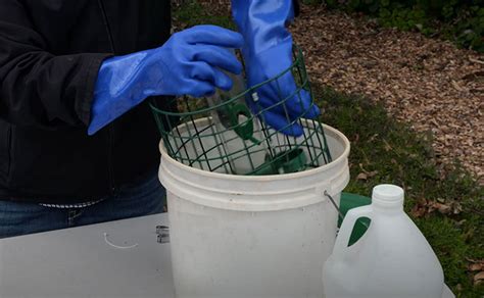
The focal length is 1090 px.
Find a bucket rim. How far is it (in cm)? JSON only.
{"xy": [265, 177], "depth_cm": 164.4}
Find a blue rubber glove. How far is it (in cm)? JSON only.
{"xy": [165, 72], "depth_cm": 172.6}
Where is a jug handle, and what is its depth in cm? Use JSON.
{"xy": [349, 227], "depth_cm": 164.7}
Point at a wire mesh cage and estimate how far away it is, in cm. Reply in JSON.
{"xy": [244, 129], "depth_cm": 179.9}
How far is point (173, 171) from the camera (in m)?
1.714
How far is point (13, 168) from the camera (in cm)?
211.3
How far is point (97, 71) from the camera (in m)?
1.744
